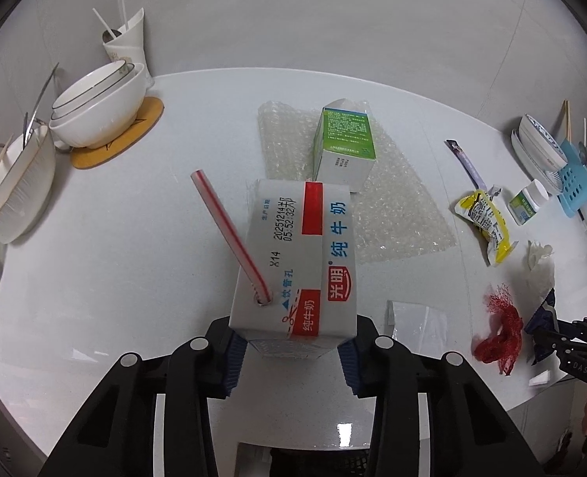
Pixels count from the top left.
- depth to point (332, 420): 14 centimetres
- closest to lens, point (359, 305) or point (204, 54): point (359, 305)
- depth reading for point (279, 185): 10 centimetres
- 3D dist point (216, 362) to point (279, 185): 7 centimetres
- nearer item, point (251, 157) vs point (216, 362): point (216, 362)
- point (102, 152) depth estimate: 26 centimetres
